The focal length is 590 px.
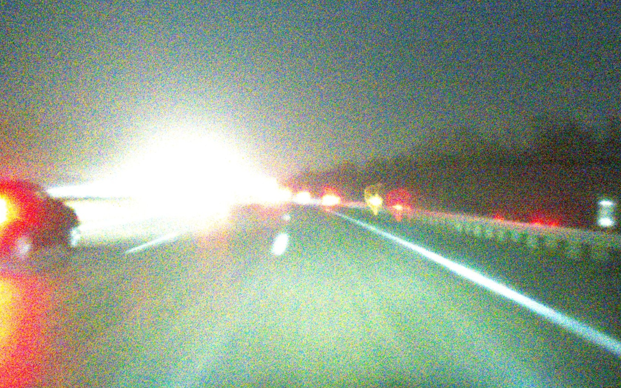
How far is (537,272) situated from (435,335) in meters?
5.70

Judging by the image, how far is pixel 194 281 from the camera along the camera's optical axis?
1044cm

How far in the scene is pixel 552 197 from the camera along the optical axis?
62.9 metres

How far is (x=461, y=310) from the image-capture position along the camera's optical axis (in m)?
7.76

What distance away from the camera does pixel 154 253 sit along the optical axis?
1483 centimetres

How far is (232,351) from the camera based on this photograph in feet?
19.3

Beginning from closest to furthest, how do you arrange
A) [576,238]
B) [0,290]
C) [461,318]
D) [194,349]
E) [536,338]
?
1. [194,349]
2. [536,338]
3. [461,318]
4. [0,290]
5. [576,238]

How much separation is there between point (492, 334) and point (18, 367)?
15.3 feet

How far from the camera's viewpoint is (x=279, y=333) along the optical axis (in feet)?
21.5

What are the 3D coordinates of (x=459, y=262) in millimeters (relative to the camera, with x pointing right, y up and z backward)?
(3256, -1429, -12838)

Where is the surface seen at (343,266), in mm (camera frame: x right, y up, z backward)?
(680, -1420, -12188)

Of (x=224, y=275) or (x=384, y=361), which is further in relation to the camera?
(x=224, y=275)

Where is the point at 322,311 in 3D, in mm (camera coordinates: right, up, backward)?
(152, -1444, -7675)

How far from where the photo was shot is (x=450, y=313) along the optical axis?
25.1 ft

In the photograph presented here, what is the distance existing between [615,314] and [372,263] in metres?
5.95

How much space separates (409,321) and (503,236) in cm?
1384

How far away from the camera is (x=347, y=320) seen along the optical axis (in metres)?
7.11

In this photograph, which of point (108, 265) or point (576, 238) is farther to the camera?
point (576, 238)

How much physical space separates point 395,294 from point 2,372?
18.4 ft

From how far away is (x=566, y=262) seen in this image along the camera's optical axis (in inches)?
531

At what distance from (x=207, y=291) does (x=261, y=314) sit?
193cm

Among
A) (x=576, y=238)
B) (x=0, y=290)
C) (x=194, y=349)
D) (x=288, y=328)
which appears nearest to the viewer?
(x=194, y=349)

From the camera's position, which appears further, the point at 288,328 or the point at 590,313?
the point at 590,313
